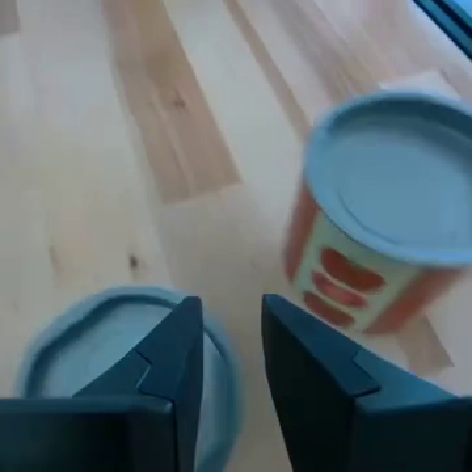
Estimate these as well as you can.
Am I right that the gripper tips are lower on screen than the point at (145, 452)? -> No.
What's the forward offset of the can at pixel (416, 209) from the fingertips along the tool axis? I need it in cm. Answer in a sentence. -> Along where the gripper points, the separation between its tips and the can at pixel (416, 209) is 1.7 centimeters.
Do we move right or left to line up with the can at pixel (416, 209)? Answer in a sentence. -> The can at pixel (416, 209) is positioned to the gripper's right.
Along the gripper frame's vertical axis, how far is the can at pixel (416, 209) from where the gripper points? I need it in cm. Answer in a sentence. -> In the gripper frame, the vertical correction needed to align with the can at pixel (416, 209) is 2.3 centimeters up.
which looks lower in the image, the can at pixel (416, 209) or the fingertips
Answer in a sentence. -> In the image, the fingertips appear lower than the can at pixel (416, 209).
